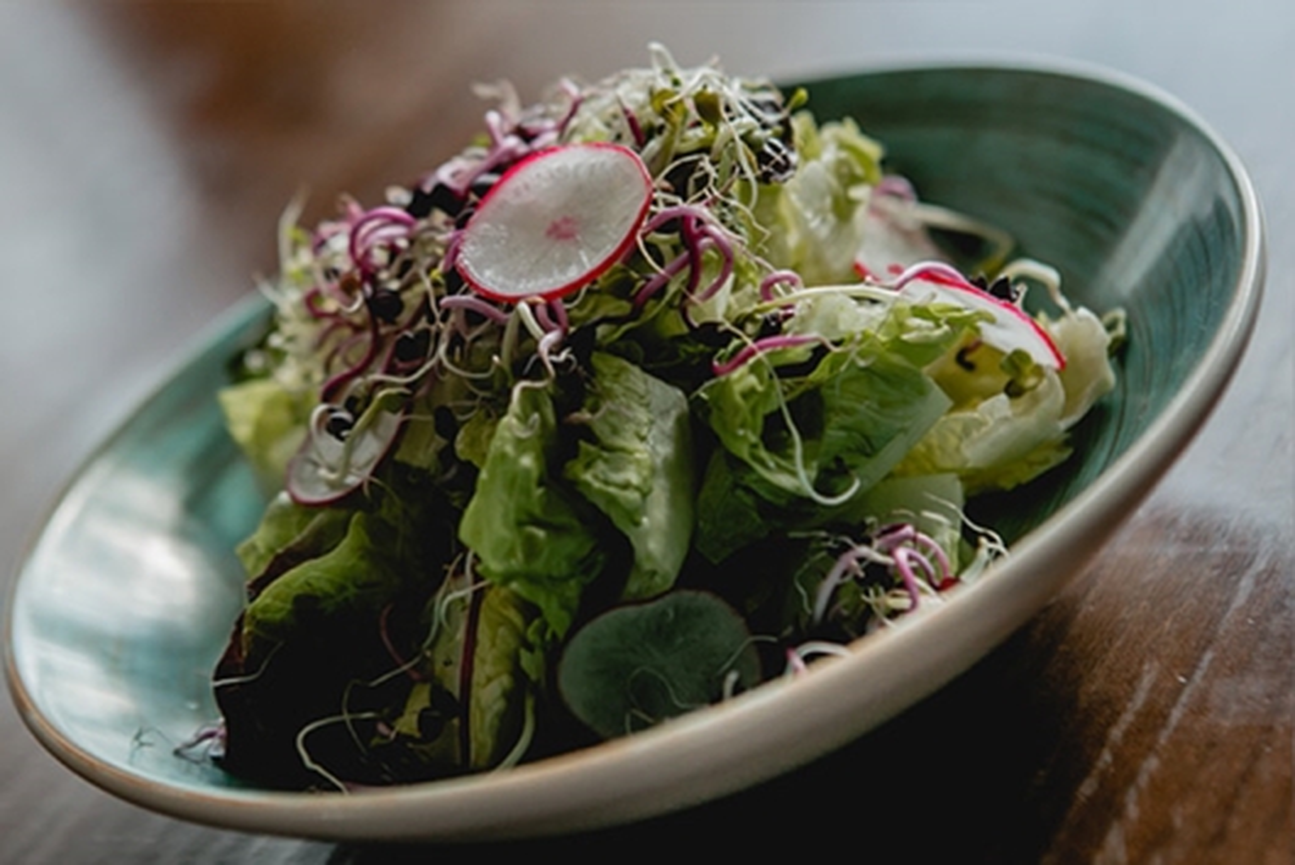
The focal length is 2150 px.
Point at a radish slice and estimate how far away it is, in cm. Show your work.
Pixel: (555, 221)
Opposite edges: (465, 279), (646, 167)
Apparent size = √((646 − 465)² + (279 − 167)²) = 213 px
Real size ≈ 3.6 cm
Distance from the camera = focal length × real size ÷ apparent size = 2150 × 3.6 ÷ 213 = 36.3 cm
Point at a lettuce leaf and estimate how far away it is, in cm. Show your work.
Pixel: (531, 514)
Opposite edges: (514, 389), (555, 634)
Apparent size = √((555 − 514)² + (634 − 389)²) = 248 px
Real size ≈ 3.8 cm
Distance from the camera = focal length × real size ÷ apparent size = 2150 × 3.8 ÷ 248 = 32.9 cm
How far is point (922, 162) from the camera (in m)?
0.471
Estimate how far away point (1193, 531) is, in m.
0.363
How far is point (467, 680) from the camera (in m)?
0.344
